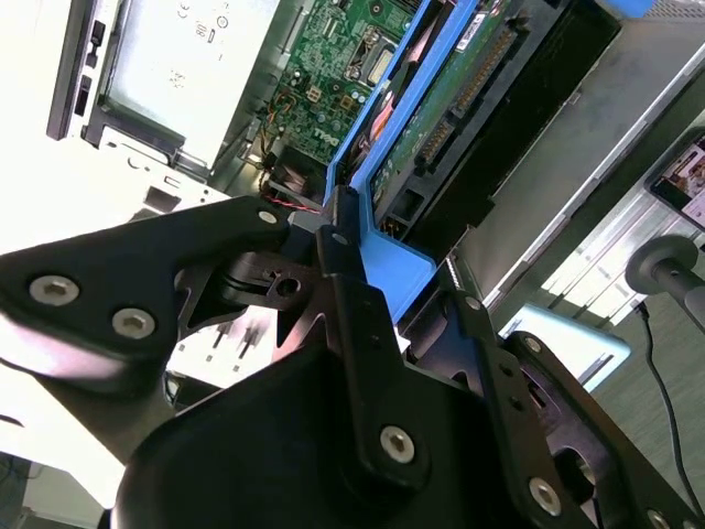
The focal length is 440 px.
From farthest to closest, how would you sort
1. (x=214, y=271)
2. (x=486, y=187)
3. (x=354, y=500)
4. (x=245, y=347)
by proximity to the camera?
(x=245, y=347)
(x=486, y=187)
(x=214, y=271)
(x=354, y=500)

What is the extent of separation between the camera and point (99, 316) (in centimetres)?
6.6

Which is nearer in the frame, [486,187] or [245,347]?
[486,187]

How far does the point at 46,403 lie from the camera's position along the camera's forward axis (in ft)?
0.211

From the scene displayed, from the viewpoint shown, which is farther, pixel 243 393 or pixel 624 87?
pixel 624 87

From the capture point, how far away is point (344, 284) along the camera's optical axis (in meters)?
0.096

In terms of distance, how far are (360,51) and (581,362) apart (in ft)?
1.548

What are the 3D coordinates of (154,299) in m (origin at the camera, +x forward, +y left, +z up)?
(0.073, 0.033, -0.006)

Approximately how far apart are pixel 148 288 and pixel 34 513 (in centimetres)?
274.8

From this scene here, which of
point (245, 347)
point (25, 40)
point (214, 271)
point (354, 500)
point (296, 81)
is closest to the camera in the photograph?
point (354, 500)

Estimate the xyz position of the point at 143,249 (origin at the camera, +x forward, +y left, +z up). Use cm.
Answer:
(8.1, 3.9, 0.2)

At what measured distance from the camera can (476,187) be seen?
135 millimetres

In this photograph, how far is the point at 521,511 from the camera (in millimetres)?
66

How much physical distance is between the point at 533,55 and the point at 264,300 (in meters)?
0.098

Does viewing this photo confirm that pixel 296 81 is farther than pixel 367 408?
Yes

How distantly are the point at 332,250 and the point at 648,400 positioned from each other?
89.01 inches

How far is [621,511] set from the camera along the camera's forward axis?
0.082 meters

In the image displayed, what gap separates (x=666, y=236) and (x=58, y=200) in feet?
2.310

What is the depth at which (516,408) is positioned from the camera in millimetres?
88

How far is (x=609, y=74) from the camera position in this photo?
36.2cm

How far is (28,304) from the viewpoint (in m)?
0.062

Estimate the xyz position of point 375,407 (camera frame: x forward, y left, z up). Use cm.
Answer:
(7.0, -0.4, -2.3)

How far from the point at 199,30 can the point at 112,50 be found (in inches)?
2.12
